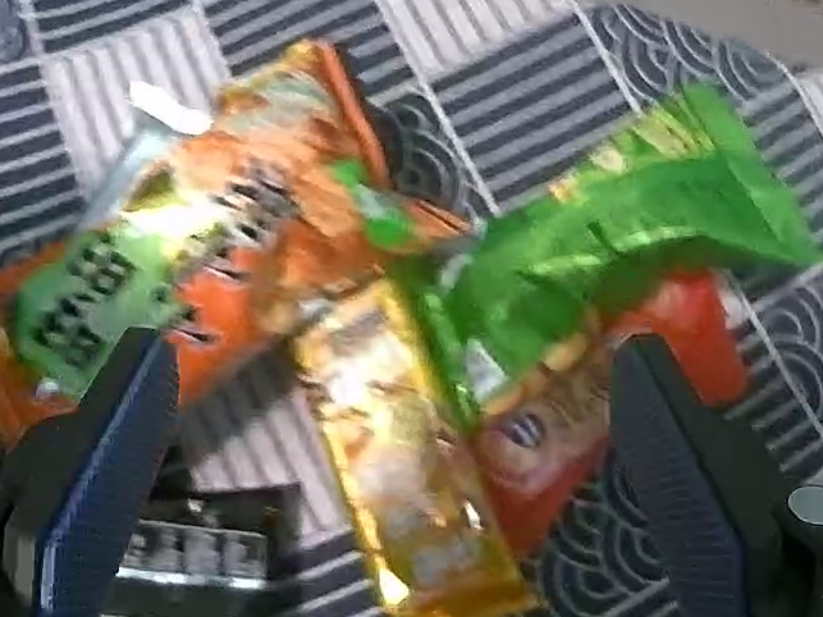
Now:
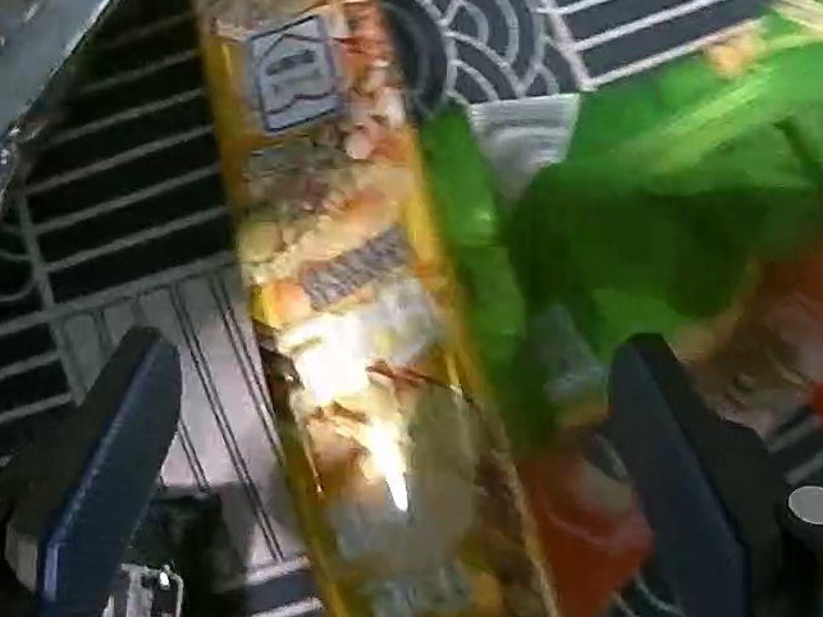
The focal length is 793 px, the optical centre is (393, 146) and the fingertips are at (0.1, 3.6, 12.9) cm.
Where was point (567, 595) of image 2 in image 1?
[505, 524]
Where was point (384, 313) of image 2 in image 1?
[375, 353]
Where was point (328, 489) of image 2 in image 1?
[351, 457]
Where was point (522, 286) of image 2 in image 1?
[456, 333]
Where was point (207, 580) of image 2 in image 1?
[276, 548]
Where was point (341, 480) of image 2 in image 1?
[358, 451]
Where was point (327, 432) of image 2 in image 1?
[347, 424]
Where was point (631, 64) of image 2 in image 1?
[523, 193]
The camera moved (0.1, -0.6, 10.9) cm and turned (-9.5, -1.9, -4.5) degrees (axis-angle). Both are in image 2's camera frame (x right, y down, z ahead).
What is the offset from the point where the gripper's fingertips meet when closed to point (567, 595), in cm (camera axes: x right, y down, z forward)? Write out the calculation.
Match in image 1: (505, 524)
Lens distortion: large, but it has little effect on this depth
Without the rotation = (505, 524) rotated by (9.5, 1.9, 4.5) degrees = (501, 383)
Shift in y = 383 - 595 = -212 px
Pixels from centre = 383 - 146 = 237 px
Depth = (focal length × move down - pixels from centre × move ahead) / shift = (793 × (-0.6) - 237 × 10.9) / (-212) = (-475.8 - 2583.3) / (-212) = -3059.1 / (-212) = 14.4 cm
Right of the camera ≈ 3.7 cm
Down from the camera ≈ 9.4 cm
From the fingertips = (right, down, depth) - fingertips = (3.7, 9.4, 14.4) - (0.1, 3.6, 12.9) = (3.6, 5.8, 1.5) cm
Between the fingers? no
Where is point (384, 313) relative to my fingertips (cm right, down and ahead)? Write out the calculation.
Match in image 1: (375, 353)
Lens distortion: too large to triangulate
Estimated depth ≈ 14.0 cm
Right of the camera = (x - centre x) × depth / focal length = (384 - 393) × 14.0 / 793 = -0.2 cm
Down from the camera = (y - centre y) × depth / focal length = (313 - 146) × 14.0 / 793 = 2.9 cm
From the fingertips = (right, down, depth) - fingertips = (-0.2, 2.9, 14.0) - (0.1, 3.6, 12.9) = (-0.3, -0.7, 1.1) cm
Between the fingers? maybe
